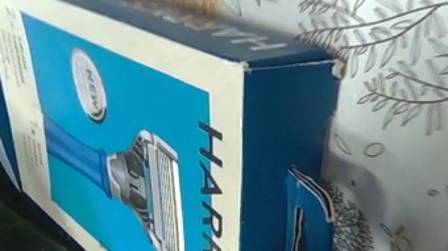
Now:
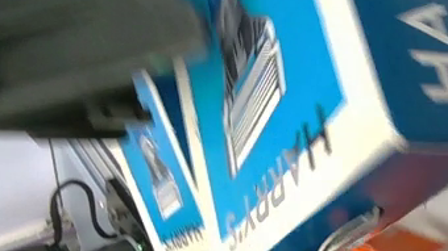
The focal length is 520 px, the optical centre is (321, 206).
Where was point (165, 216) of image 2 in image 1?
out of view
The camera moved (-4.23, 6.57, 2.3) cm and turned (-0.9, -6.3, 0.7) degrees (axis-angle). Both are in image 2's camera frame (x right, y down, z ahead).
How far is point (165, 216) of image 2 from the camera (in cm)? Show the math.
Same point in image 1: out of view, so can't triangulate
Depth ≈ 35.3 cm
